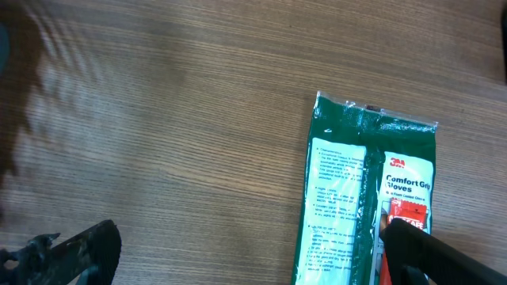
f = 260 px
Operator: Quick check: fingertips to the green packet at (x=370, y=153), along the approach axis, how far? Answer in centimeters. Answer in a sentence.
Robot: The approach depth from the fingertips to the green packet at (x=370, y=153) is about 14.2 cm.
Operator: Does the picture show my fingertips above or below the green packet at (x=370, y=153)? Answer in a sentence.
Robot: In the picture, the fingertips are below the green packet at (x=370, y=153).
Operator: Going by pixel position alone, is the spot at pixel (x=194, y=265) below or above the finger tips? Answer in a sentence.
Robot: In the picture, the spot at pixel (x=194, y=265) is below the finger tips.
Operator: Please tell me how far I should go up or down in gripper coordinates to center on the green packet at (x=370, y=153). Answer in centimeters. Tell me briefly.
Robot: Shift 4.3 cm down.
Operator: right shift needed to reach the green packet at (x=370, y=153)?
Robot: yes
